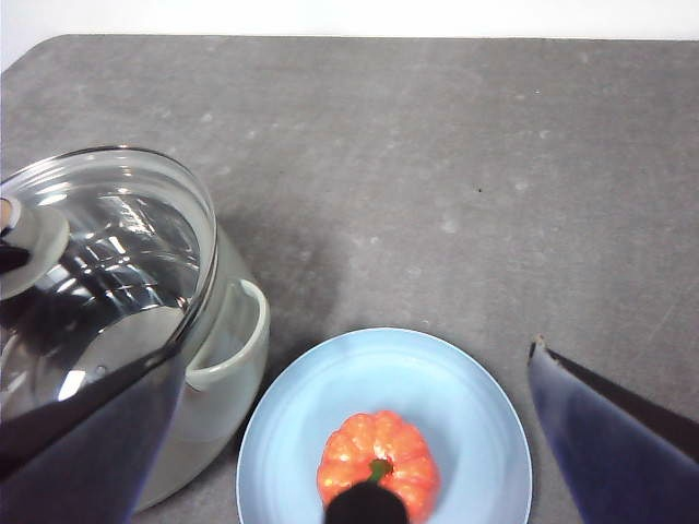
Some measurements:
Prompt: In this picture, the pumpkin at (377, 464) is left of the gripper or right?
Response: right

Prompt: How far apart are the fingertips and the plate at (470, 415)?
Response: approximately 0.259 m

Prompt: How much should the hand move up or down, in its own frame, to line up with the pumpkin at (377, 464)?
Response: 0.151 m down

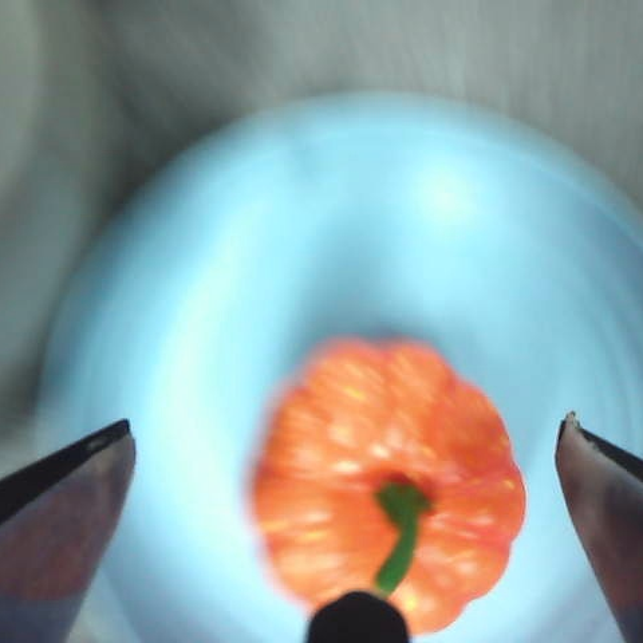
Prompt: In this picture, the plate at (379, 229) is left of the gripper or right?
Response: right

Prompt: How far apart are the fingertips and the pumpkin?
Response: approximately 0.021 m

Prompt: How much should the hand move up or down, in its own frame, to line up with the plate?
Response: 0.025 m up

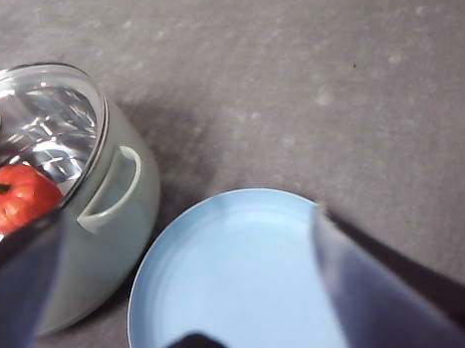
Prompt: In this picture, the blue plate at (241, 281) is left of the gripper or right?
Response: right

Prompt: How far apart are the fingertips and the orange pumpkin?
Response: approximately 0.310 m

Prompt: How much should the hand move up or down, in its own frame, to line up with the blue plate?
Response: 0.188 m down

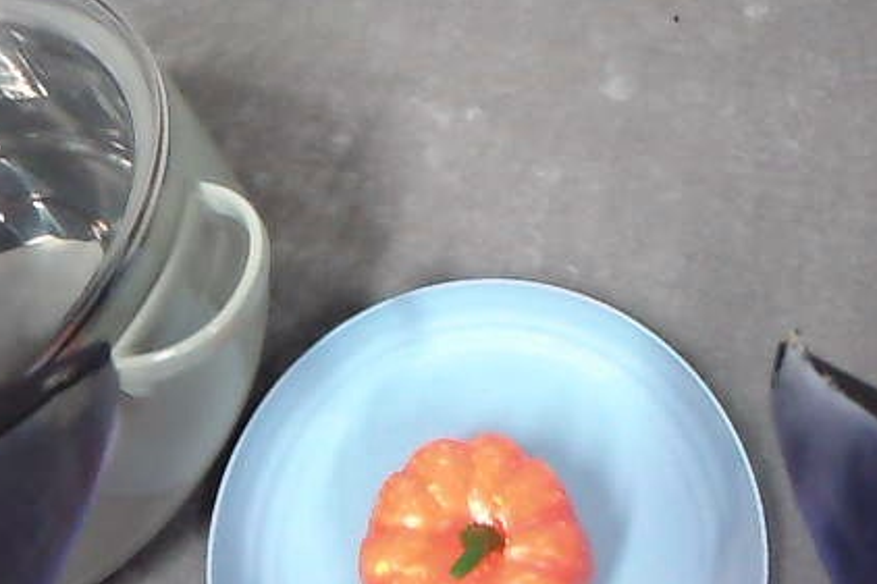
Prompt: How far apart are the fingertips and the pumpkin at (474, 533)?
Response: approximately 0.187 m

